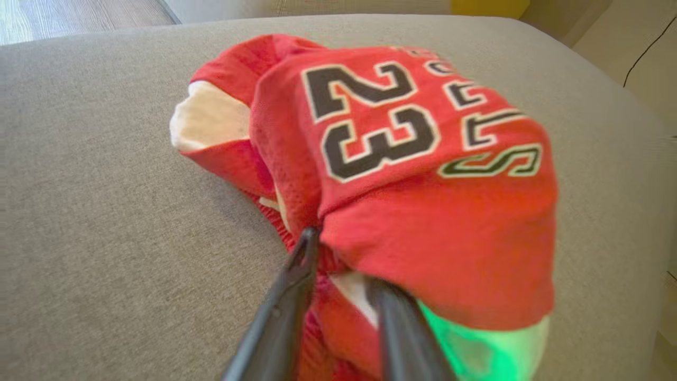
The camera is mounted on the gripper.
nearest to cam (point <587, 330>|the seat at <106, 211>) = seat at <106, 211>
3D distance between the seat at <106, 211> and point <587, 330> (centimeters) = 29
point <596, 138> / point <629, 318> distance (centimeters) = 23
excess range of point <67, 99> relative to point <206, 213> (centimeters) = 3
sensor-to-point <629, 318> distance (centimeters) = 17
depth at point <596, 138> (centimeters) = 31
